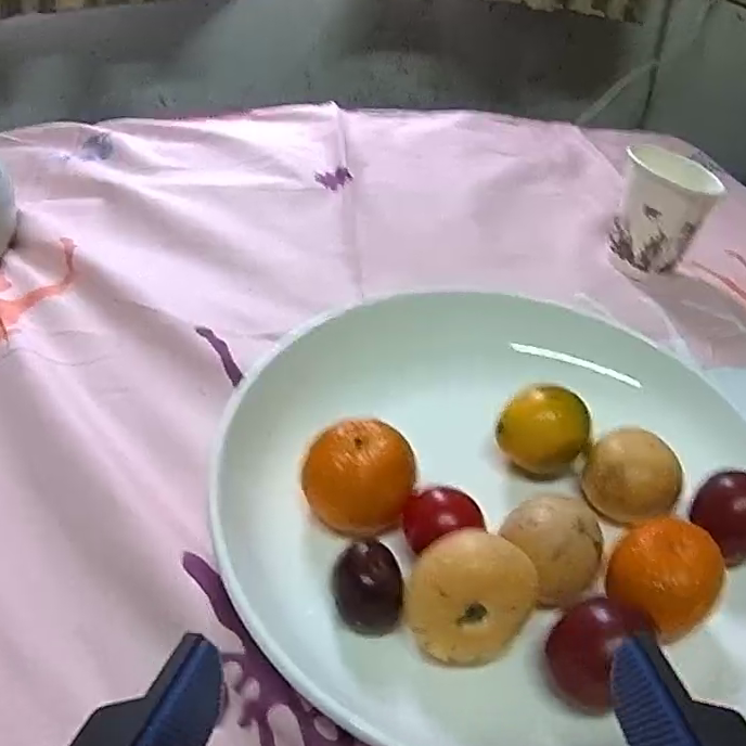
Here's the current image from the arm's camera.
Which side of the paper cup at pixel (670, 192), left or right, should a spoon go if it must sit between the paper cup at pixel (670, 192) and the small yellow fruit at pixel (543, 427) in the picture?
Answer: Left
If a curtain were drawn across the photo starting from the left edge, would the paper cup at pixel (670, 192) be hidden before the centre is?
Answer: No
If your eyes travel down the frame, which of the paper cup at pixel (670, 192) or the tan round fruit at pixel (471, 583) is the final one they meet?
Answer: The tan round fruit
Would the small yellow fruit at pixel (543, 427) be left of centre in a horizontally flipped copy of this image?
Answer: Yes
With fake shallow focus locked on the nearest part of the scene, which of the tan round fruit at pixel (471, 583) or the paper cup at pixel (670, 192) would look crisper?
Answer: The tan round fruit
